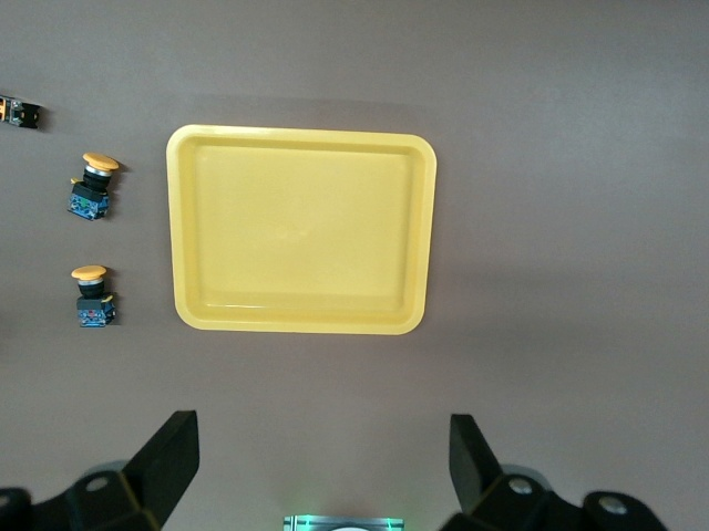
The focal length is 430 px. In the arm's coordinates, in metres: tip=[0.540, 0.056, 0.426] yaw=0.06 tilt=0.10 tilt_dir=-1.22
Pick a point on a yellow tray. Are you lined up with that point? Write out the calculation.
Yellow tray: pixel (299, 226)
Going straight down, the gripper lands at: (336, 245)
Error right in the picture: about -0.049 m
Error up in the picture: about 0.027 m
Picture right, in the arm's axes = (cos(yaw), sin(yaw)) = (cos(0.06), sin(0.06)) = (0.998, 0.060)
Picture up, in the arm's axes = (-sin(yaw), cos(yaw)) = (-0.060, 0.998)
Move = error right * picture right + error up * picture up = -0.049 * (0.998, 0.060) + 0.027 * (-0.060, 0.998) = (-0.051, 0.024) m
Goal = tip + move = (0.540, 0.056) + (-0.051, 0.024) = (0.489, 0.080) m
Distance to move = sqrt((-0.051)^2 + 0.024^2) = 0.056 m
Lined up (within 0.02 m)? 0.056 >= 0.02, so no
